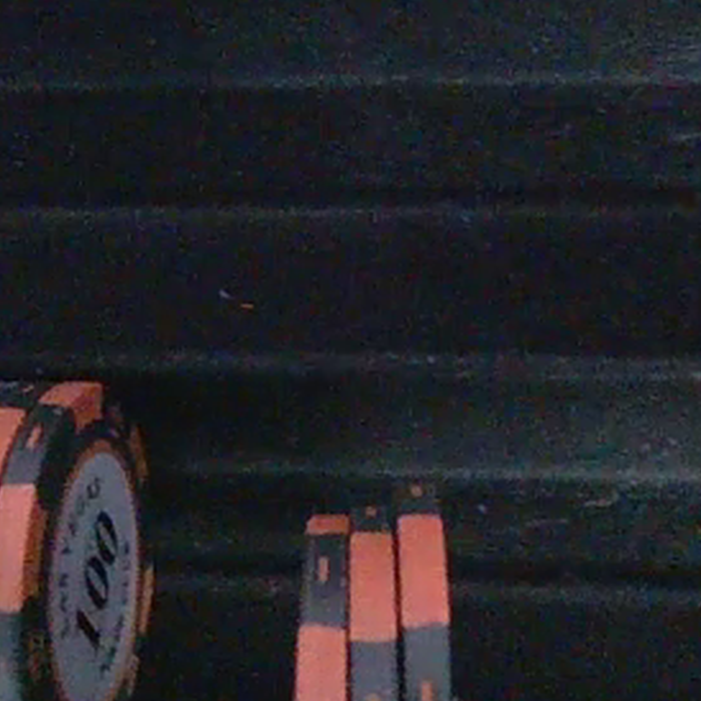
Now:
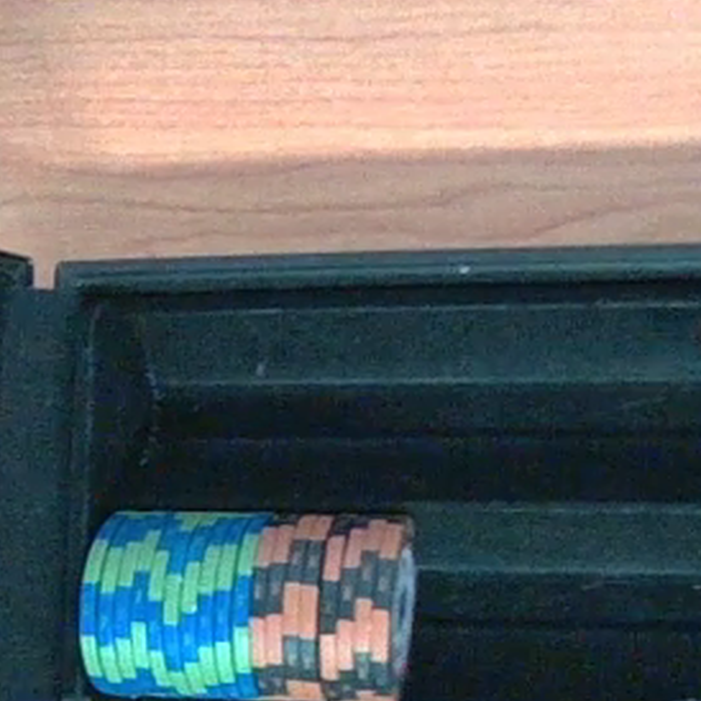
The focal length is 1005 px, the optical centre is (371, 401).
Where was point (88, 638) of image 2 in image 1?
out of view
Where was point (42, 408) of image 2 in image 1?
out of view
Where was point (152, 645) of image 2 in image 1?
moved
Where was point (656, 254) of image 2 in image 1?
out of view
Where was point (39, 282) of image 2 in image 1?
out of view
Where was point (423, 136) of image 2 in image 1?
out of view
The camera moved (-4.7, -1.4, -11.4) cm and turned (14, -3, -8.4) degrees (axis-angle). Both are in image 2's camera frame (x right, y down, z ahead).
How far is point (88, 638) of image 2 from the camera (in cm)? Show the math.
In image 1: out of view, so can't triangulate
Depth: about 20.3 cm
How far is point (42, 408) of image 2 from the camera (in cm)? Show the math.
In image 1: out of view, so can't triangulate
Depth: about 21.6 cm
